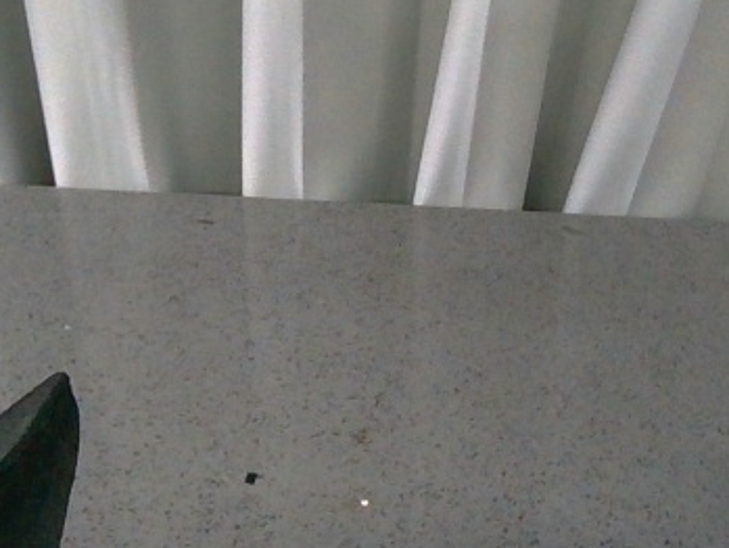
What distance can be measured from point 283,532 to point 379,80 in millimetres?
343

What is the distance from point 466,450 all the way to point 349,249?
0.661 ft

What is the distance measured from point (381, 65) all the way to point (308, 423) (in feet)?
0.915

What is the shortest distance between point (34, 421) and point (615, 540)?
0.375 metres

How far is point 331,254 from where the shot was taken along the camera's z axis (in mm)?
600

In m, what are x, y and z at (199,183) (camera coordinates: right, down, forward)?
(-0.135, -0.074, 0.676)

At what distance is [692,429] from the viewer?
18.56 inches

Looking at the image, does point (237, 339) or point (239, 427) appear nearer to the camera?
point (239, 427)

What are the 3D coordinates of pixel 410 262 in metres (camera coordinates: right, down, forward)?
(0.032, -0.009, 0.596)

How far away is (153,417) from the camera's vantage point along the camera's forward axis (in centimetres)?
46.1

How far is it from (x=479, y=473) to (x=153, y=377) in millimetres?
193

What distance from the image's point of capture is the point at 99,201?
0.647 metres

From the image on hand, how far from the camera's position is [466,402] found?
1.580ft

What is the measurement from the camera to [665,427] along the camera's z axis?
47.2 cm

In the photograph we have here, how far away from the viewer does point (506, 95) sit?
1.951 ft

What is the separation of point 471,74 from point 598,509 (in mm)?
304

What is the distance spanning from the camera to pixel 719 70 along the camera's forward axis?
0.588 m

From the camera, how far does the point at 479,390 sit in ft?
1.608

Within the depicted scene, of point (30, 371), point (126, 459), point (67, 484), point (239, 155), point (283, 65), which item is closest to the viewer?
point (67, 484)

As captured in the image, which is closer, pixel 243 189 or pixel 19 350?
pixel 19 350

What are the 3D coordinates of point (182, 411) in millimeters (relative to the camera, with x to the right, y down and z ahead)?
(-101, 76, 465)

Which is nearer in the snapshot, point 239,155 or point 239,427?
point 239,427

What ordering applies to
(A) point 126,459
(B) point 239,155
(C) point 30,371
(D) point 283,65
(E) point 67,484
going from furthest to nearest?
(B) point 239,155 → (D) point 283,65 → (C) point 30,371 → (A) point 126,459 → (E) point 67,484
